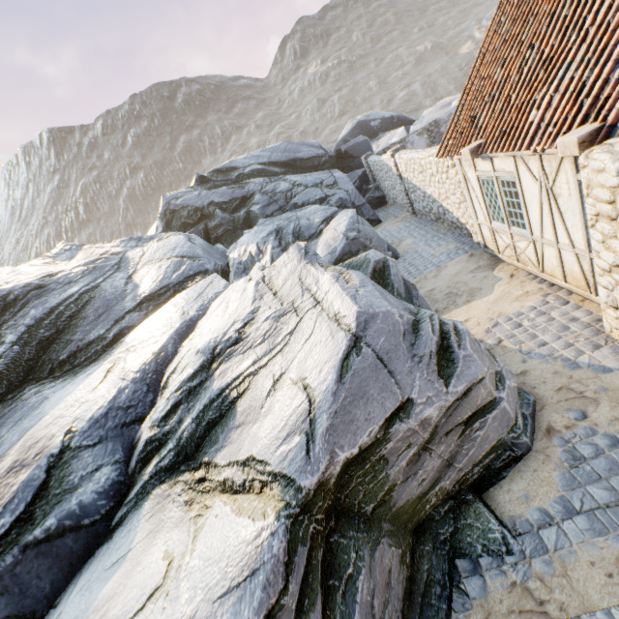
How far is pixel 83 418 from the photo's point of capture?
546cm

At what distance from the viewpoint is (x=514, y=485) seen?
407cm

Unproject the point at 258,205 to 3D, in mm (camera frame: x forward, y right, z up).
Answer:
(17266, -2833, 5800)

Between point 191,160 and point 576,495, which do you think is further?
point 191,160

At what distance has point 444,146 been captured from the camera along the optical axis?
8633 millimetres

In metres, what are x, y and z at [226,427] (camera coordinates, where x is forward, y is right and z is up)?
(4.17, -1.11, -1.58)

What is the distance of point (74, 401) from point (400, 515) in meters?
6.31

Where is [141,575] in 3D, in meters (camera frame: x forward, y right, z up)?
(3.19, -1.73, -2.74)

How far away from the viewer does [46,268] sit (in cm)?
1266

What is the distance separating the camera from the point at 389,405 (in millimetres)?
3123

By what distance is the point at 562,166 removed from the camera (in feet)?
16.5

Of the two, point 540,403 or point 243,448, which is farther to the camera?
point 540,403

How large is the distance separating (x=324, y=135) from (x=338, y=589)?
64.7 metres

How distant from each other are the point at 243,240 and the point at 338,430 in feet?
40.4

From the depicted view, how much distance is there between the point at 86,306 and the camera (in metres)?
10.3

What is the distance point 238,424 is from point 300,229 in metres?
10.4

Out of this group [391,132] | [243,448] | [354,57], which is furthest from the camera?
[354,57]

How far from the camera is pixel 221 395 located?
4387 mm

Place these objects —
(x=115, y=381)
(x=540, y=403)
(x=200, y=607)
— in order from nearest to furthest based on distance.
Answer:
1. (x=200, y=607)
2. (x=540, y=403)
3. (x=115, y=381)

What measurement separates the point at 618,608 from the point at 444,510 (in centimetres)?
158

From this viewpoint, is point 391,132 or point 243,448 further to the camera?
point 391,132

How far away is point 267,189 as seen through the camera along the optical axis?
1838 cm

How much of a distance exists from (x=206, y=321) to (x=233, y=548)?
4.36 meters
